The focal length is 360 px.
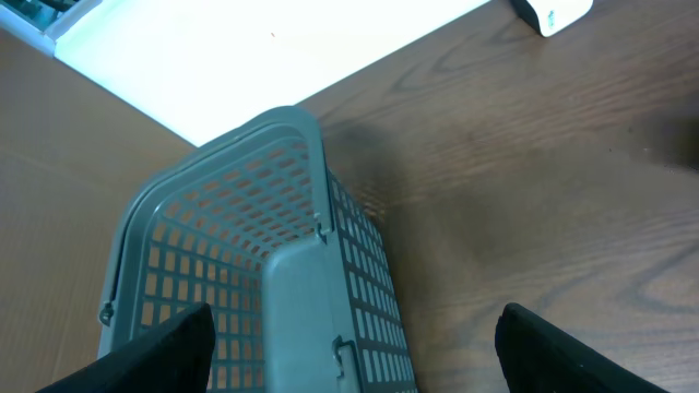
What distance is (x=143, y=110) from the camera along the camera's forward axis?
77.6 centimetres

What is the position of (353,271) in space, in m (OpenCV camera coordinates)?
(0.001, 0.069, 0.330)

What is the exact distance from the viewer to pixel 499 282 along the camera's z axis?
0.481 meters

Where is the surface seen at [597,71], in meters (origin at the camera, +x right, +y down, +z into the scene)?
(0.369, -0.188, 0.526)

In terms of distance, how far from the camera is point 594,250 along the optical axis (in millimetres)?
445

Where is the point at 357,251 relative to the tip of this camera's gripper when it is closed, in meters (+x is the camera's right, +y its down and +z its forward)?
(0.007, 0.024, 0.283)

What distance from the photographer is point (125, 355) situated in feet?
0.221

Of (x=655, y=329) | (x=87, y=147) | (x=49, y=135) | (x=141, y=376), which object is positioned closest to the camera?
(x=141, y=376)

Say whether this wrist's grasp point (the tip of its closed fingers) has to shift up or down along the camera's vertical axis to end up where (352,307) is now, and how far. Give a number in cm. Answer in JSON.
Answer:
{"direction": "down", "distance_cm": 5.4}

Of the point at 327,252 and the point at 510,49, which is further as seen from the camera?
the point at 510,49

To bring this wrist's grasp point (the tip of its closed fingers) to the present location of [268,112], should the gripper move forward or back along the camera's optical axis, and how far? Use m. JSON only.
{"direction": "forward", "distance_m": 0.297}

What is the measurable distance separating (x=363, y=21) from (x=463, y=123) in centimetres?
28.2

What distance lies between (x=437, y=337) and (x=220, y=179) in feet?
1.186

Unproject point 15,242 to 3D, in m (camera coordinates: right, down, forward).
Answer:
(-0.473, 0.065, 0.493)

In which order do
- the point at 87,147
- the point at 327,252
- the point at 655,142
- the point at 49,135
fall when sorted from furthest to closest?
the point at 87,147 → the point at 49,135 → the point at 655,142 → the point at 327,252

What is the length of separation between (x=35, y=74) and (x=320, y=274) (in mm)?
603

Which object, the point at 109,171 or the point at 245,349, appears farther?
the point at 109,171

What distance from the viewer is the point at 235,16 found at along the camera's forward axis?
63.9cm

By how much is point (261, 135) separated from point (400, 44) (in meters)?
0.454

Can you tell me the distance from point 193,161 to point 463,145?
1.328ft

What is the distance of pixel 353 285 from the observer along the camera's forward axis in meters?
0.316

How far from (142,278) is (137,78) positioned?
1.573ft

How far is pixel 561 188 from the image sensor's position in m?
0.489

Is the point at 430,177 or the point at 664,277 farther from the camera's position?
the point at 430,177

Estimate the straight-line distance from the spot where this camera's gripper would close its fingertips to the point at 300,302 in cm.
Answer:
51.1

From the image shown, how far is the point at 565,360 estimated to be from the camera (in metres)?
0.065

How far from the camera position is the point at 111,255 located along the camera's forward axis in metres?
0.419
